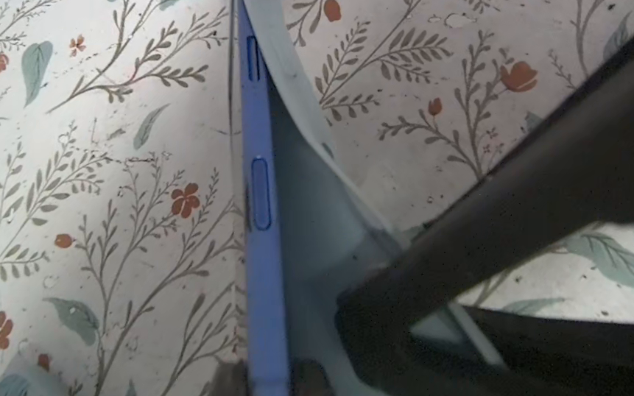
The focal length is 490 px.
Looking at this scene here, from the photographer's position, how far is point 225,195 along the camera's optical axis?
21.2 centimetres

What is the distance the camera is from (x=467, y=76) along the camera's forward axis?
0.198 metres

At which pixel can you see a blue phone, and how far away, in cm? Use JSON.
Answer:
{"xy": [263, 158], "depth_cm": 11.0}

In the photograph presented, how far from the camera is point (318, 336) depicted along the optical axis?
11.6 centimetres

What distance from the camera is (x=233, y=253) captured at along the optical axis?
0.208 meters

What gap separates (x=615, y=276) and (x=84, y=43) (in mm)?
245

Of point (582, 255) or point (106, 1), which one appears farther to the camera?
point (106, 1)

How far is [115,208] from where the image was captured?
0.727 ft

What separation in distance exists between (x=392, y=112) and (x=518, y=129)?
0.047 metres

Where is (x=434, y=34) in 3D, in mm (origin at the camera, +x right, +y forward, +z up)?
(48, 202, 64)

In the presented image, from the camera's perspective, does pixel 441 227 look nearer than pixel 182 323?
Yes

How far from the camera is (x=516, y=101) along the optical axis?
0.193m

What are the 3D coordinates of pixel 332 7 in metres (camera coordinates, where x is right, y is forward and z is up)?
(0.006, 0.213, 0.080)

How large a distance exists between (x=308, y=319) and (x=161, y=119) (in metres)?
0.141

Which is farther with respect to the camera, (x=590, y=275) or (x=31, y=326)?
(x=31, y=326)

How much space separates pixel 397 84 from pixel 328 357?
0.120 metres

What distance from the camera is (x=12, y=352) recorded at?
22.3 centimetres

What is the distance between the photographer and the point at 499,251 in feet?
0.257
